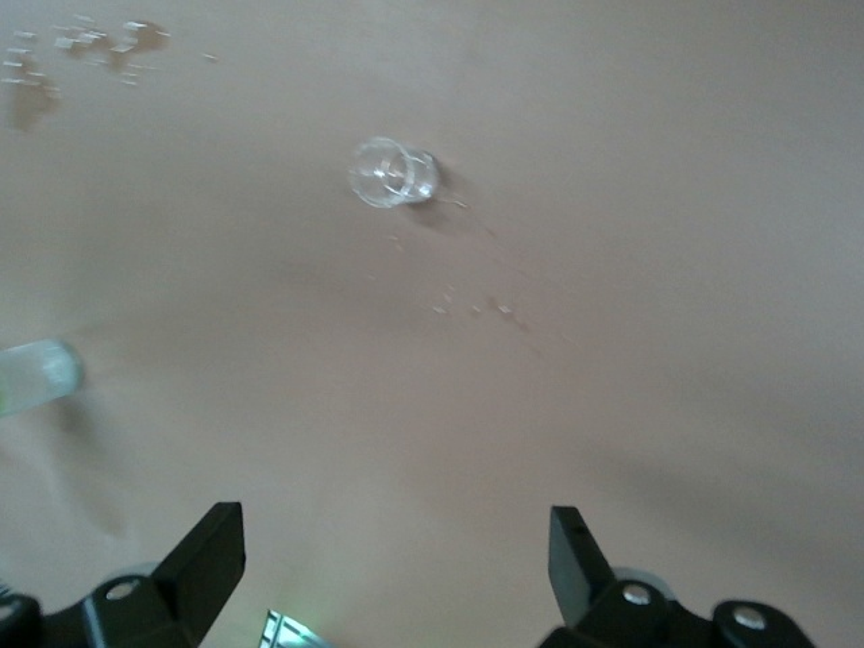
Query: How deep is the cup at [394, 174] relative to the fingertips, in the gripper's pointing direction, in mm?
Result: 287 mm.
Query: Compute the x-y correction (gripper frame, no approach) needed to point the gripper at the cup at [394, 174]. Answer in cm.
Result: 2.0 cm to the left, 15.3 cm up.
